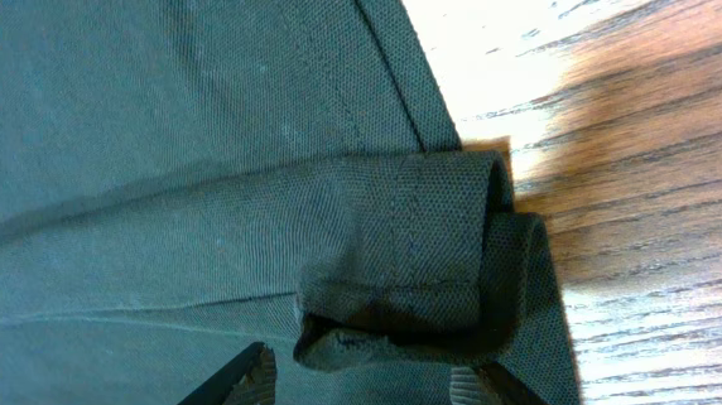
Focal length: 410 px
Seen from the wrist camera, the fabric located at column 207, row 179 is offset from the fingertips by 5.0 cm to the left.
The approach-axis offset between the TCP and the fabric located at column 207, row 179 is 5.3 cm.
